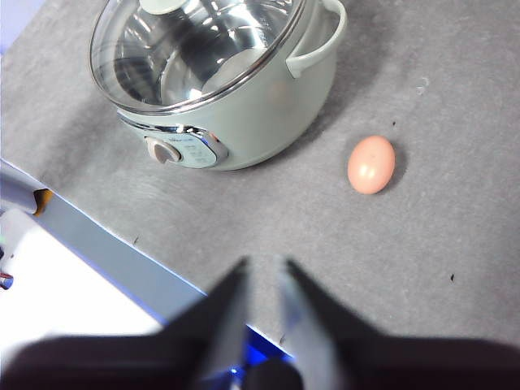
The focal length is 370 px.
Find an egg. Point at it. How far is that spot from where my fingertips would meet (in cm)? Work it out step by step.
Where the fingertips would meet: at (266, 264), depth ≈ 13.4 cm
Egg: at (371, 165), depth ≈ 34.6 cm
Forward = object depth − fingertip depth = 34.6 − 13.4 = 21.2 cm
Right of the fingertips ≈ 9.9 cm
Down from the fingertips ≈ -5.3 cm
Straight-line distance = √(forward² + right² + down²) = √(21.2² + 9.9² + (-5.3)²) = 24.0 cm
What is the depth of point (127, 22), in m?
0.428
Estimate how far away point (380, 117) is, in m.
0.399
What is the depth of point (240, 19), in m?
0.455
